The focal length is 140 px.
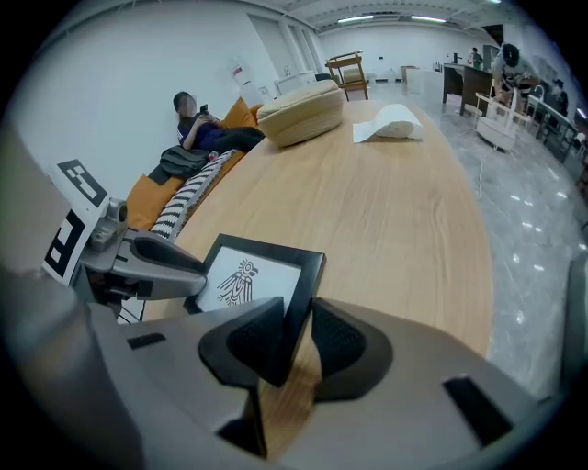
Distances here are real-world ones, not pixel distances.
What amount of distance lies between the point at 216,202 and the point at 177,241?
12.7cm

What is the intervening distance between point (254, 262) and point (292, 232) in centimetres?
5.2

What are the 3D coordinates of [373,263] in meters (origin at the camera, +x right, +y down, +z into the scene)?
(0.063, 0.027, 0.105)

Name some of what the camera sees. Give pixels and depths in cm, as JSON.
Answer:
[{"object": "person", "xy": [198, 128], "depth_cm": 88.9}, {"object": "white cloth", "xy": [390, 122], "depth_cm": 16.4}]

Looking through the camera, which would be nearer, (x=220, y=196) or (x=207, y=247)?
(x=207, y=247)

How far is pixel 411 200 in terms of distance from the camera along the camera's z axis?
0.395 feet

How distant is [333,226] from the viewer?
13.9 cm

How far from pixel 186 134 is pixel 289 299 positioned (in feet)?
5.252

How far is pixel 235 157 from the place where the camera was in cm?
90.7

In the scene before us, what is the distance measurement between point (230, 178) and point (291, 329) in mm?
343

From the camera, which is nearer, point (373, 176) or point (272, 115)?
point (373, 176)

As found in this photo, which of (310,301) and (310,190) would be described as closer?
(310,301)

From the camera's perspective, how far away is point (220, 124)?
1060 mm

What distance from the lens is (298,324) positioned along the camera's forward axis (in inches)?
4.10

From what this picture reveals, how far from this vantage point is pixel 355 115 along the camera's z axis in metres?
0.294

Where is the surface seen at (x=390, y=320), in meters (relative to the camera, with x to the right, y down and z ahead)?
(0.054, 0.052, 0.063)

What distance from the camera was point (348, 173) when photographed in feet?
0.574

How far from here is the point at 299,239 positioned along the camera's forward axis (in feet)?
0.476
